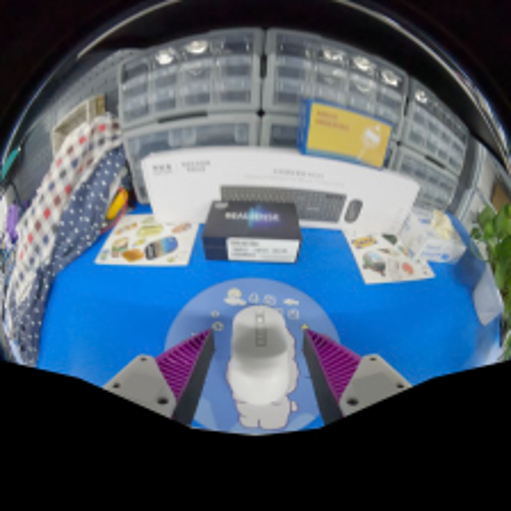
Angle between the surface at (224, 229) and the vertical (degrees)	88 deg
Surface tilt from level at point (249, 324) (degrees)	18 deg
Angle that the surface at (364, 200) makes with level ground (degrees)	90 deg
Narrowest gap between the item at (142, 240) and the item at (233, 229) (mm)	31 mm
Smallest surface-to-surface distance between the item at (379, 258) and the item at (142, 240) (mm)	282 mm
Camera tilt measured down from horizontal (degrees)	47 deg
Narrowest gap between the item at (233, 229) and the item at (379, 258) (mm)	112 mm
